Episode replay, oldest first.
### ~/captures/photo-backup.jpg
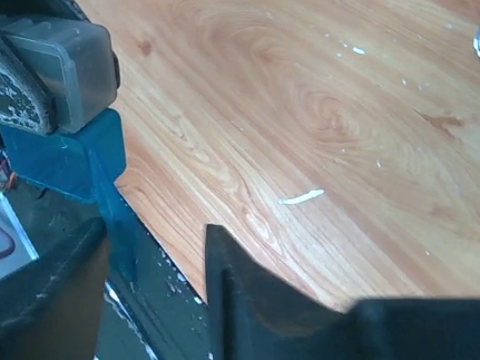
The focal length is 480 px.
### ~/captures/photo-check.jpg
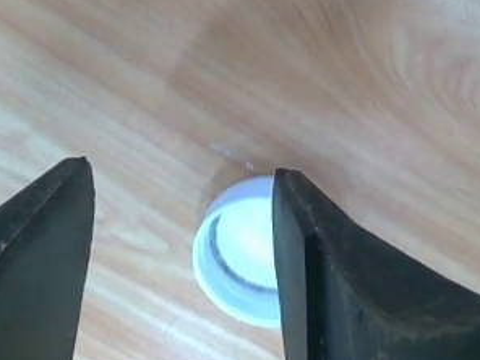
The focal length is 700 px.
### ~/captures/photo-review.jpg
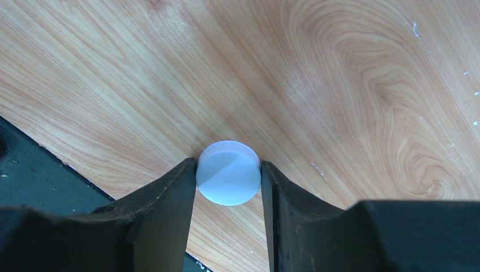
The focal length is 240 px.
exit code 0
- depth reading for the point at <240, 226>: 17.3 cm
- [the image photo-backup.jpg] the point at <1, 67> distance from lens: 12.2 cm
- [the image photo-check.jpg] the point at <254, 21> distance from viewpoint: 16.3 cm
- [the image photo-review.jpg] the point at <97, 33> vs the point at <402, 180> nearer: the point at <97, 33>
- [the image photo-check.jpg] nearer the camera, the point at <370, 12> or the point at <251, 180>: the point at <370, 12>
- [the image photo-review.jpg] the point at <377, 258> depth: 3.0 cm
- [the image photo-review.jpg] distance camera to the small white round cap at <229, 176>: 13.7 cm
